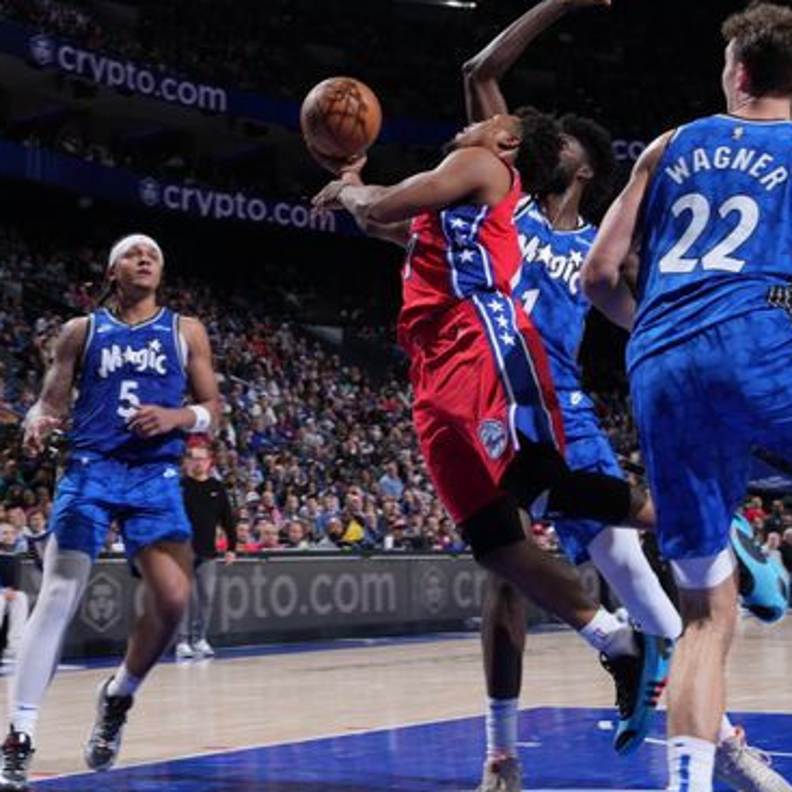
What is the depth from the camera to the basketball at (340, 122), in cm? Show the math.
Edges: (340, 75), (340, 168)
Real size parallel to the image plane ≈ 32.6 cm
Size in pixels = 168 − 75 = 93 px
Focal length ≈ 1620 px
Depth = focal length × real size / size in pixels = 1620 × 32.6 / 93 = 567.9 cm
